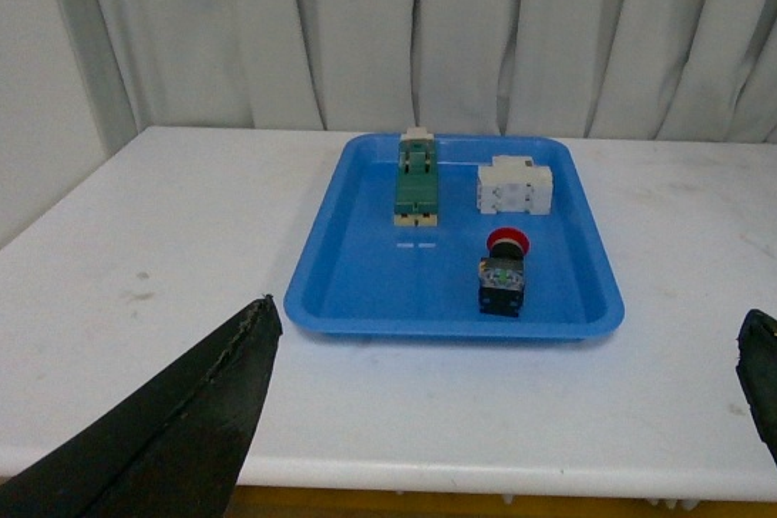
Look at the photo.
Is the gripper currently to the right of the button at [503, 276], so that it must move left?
no
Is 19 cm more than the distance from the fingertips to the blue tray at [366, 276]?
no
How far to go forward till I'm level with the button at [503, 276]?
about 0.286 m
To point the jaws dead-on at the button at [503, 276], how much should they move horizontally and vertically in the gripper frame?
right 0.035 m and down 0.227 m
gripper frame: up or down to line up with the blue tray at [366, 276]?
down
